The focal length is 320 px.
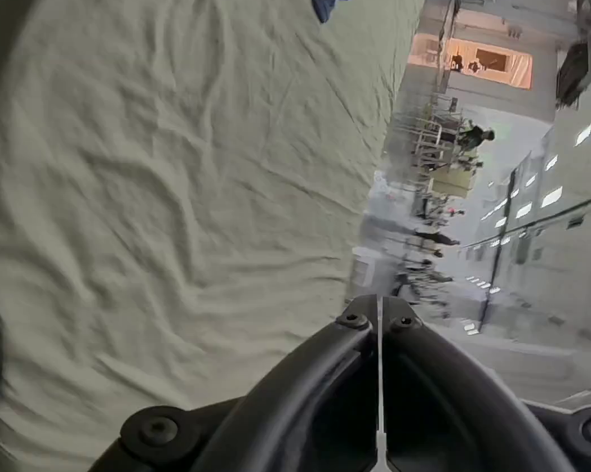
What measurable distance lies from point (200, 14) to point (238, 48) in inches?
2.86

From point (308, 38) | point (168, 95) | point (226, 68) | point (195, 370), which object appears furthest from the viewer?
point (195, 370)

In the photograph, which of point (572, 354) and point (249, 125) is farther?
point (572, 354)

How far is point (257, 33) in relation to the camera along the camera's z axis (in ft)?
1.109

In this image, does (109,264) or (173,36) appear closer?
(173,36)

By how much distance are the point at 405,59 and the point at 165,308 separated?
1.003 m

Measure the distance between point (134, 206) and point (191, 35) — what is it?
176 mm

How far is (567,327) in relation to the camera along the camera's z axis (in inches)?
187.35

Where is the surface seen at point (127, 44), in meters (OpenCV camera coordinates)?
(-0.154, -0.146, 0.220)

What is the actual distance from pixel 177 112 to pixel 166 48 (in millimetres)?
68

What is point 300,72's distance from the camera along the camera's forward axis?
454mm

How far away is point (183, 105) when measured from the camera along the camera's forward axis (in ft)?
1.004

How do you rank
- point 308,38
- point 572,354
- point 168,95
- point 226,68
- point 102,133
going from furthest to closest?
point 572,354
point 308,38
point 226,68
point 168,95
point 102,133

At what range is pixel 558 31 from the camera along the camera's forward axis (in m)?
4.301

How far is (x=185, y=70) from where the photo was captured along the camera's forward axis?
0.938ft

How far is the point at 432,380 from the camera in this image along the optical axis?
0.072 m

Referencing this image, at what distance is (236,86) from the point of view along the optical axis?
0.357m

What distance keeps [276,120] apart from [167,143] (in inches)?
7.58

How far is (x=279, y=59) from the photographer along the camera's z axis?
0.398m

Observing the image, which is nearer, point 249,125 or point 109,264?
point 109,264

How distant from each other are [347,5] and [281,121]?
26.3 centimetres

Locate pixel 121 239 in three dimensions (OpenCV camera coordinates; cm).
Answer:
(-17.9, 1.2, 30.6)

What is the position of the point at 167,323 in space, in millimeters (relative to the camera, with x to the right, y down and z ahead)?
(-176, 122, 416)
